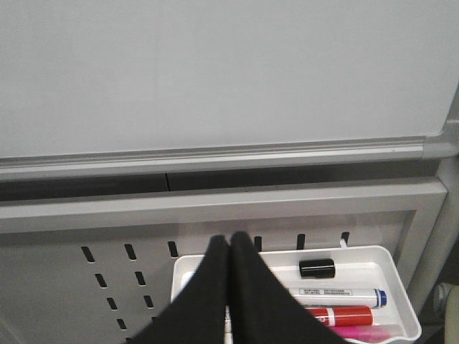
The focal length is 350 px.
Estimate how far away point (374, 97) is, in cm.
28.5
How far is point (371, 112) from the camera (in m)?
0.29
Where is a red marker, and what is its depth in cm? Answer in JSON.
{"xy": [344, 315], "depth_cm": 29.9}
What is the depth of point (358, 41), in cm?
25.6
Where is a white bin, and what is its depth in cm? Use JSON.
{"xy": [380, 258], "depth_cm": 33.3}
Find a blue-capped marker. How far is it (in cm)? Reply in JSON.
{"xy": [344, 295], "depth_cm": 31.1}
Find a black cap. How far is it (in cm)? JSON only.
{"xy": [317, 268], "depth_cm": 33.0}
